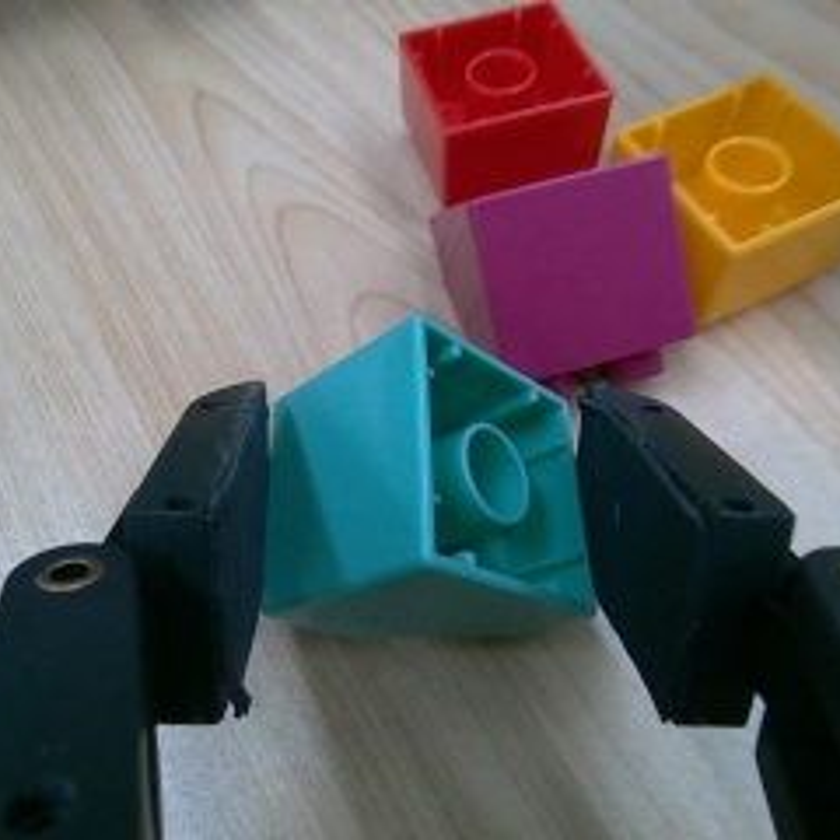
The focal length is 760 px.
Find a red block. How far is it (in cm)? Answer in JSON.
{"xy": [505, 89], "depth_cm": 14.8}
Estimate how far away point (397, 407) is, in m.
0.08
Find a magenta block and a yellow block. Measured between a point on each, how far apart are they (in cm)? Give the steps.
Magenta block: at (558, 250), depth ≈ 11.3 cm
Yellow block: at (782, 190), depth ≈ 12.1 cm
Offset across the image ≈ 4.0 cm
Depth offset = 12.1 - 11.3 = 0.8 cm
Total distance = √(offset across the image² + depth offset²) = √(4.0² + 0.8²) = 4.1 cm
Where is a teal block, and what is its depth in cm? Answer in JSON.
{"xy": [421, 526], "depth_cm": 7.3}
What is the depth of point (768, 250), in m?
0.12
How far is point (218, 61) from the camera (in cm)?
18.7
